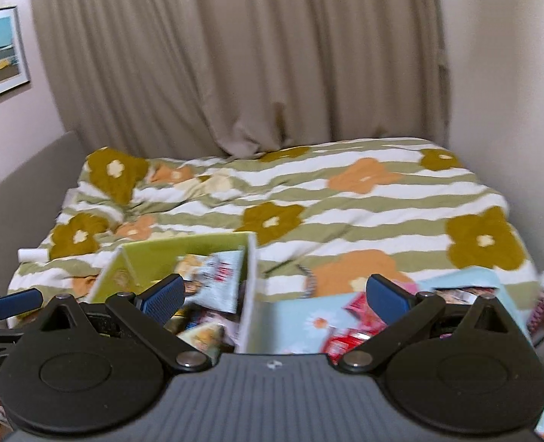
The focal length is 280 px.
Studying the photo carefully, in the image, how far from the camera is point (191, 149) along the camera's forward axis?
4.902 ft

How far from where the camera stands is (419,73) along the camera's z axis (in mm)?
1148

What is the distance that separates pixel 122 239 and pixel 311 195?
694mm

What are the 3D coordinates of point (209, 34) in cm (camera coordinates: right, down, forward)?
(-28.5, -83.8, 105.4)

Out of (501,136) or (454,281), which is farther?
(501,136)

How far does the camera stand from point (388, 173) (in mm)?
1009

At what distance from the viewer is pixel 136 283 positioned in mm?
461

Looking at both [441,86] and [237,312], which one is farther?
[441,86]

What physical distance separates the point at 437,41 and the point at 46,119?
7.009 feet

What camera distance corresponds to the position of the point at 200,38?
1040 millimetres

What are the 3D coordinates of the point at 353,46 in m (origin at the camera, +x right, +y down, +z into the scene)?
(0.389, -0.826, 1.122)

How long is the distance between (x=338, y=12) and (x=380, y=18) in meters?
0.201

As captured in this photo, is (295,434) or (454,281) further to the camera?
(454,281)

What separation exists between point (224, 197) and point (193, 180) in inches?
7.18

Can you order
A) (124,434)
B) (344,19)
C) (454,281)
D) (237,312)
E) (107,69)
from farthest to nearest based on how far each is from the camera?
(107,69) > (344,19) > (454,281) > (237,312) > (124,434)

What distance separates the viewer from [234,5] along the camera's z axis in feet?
3.242

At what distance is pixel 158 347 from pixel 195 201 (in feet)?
3.497

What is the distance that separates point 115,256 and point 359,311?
39.7cm

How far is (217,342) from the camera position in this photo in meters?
0.312

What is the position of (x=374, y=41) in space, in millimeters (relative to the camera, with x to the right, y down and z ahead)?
(484, -840, 1075)

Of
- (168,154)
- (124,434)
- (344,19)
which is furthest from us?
(168,154)

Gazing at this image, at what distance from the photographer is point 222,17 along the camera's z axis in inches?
40.11

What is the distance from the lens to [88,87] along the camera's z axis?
1203 millimetres
